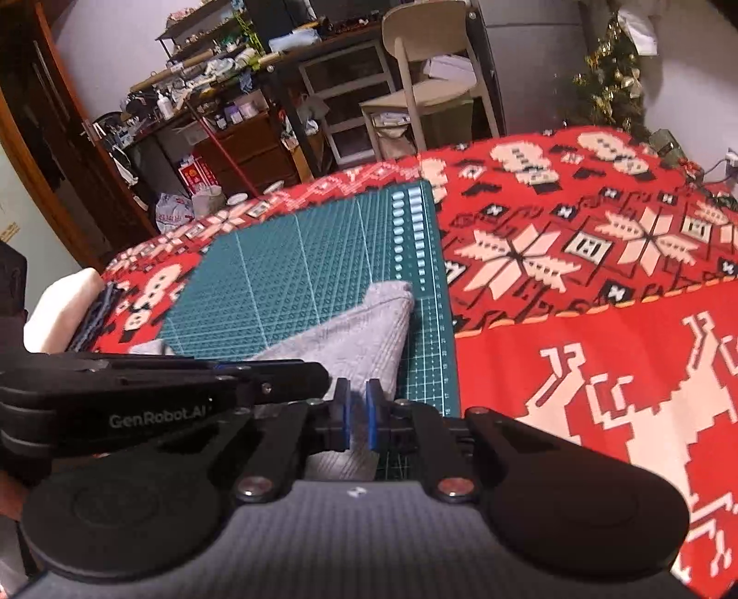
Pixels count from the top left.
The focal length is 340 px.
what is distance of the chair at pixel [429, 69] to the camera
1.241 m
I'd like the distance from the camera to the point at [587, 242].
0.224 m
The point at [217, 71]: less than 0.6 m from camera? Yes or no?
No
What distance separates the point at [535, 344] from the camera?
0.185 m
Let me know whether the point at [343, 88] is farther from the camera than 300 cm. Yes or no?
No
